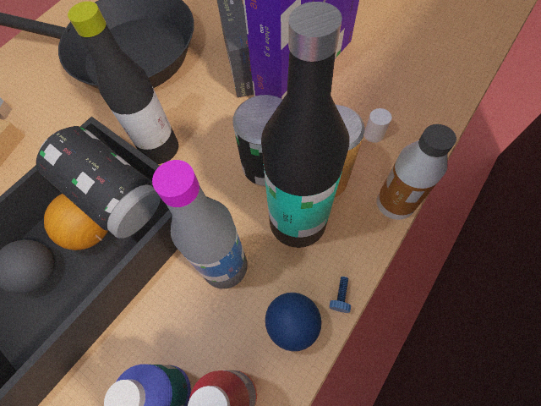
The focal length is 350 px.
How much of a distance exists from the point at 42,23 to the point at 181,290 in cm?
54.8

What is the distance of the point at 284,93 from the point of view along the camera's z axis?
1.657 feet

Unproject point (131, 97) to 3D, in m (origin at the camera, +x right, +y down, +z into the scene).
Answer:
(-0.163, -0.123, 0.396)

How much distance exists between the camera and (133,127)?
1.439ft

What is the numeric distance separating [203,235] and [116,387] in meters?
0.145

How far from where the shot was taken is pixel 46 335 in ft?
1.361

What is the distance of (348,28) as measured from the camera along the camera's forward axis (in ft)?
1.874

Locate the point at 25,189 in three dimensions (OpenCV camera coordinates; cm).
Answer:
(-32.1, -1.7, 43.6)

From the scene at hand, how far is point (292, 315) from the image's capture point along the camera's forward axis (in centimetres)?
36.0

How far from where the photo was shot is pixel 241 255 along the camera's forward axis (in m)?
0.388

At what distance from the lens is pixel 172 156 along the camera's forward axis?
522 millimetres

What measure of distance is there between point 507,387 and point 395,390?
471 mm

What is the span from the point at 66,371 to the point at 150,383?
6.61 inches

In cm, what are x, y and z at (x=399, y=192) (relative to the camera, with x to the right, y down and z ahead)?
(14.8, -1.2, 41.2)

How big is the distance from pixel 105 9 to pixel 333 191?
59.3 centimetres

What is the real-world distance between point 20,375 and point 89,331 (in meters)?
0.074

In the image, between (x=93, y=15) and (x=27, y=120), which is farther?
(x=27, y=120)

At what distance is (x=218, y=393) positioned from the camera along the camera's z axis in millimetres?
254

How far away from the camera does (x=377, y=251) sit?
45.0 centimetres
